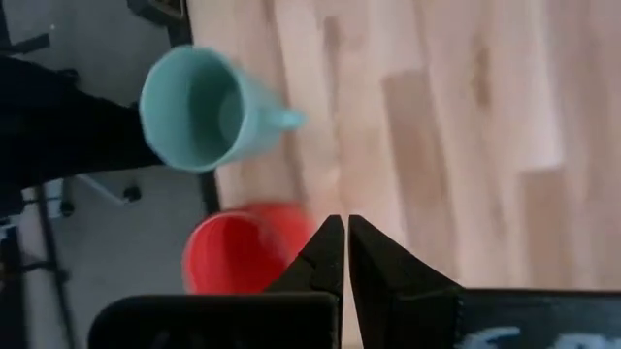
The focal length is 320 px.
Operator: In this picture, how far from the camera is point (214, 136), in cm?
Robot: Roughly 29.8 cm
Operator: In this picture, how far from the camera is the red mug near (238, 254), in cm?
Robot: Roughly 26.1 cm
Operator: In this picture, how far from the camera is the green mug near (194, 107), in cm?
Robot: Roughly 27.4 cm
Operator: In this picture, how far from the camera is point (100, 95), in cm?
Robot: Roughly 134.4 cm
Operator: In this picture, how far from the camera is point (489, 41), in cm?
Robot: Roughly 25.9 cm
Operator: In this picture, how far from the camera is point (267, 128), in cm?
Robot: Roughly 23.8 cm
